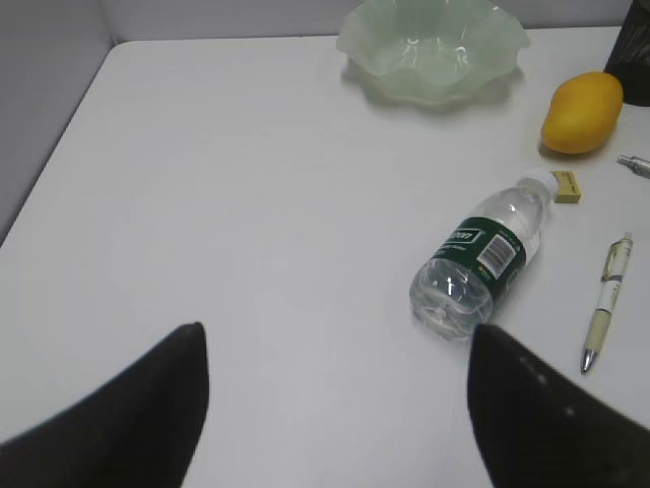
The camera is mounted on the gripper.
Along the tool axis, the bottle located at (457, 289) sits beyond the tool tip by 21 cm.
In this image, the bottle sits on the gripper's right.
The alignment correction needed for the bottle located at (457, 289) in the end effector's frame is 9 cm right and 9 cm down.
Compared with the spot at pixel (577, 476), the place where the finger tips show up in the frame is higher.
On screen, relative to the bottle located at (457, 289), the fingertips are lower.
